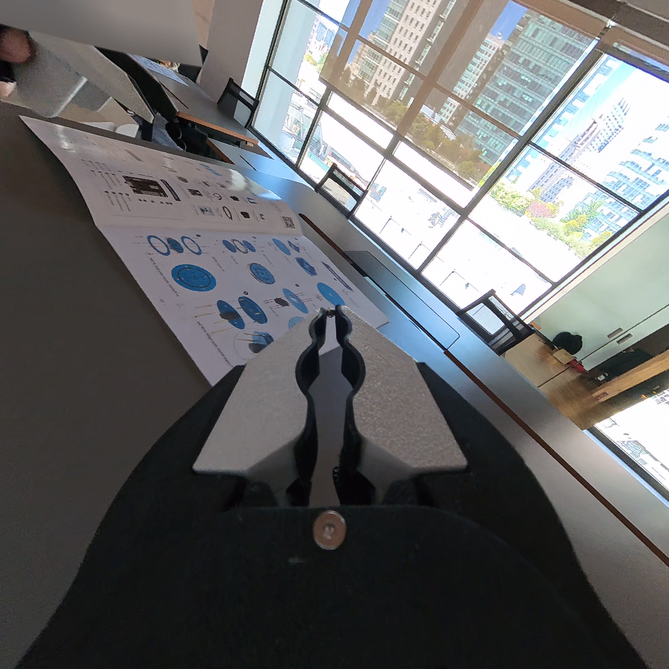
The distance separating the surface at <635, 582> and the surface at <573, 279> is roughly 2.84 m.
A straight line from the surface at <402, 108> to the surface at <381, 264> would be 3.66 m long.
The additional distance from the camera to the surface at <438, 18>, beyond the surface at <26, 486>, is 2.69 m.
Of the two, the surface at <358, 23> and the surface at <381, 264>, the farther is the surface at <358, 23>.
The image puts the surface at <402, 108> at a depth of 3.21 m.
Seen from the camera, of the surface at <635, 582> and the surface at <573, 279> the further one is the surface at <573, 279>.
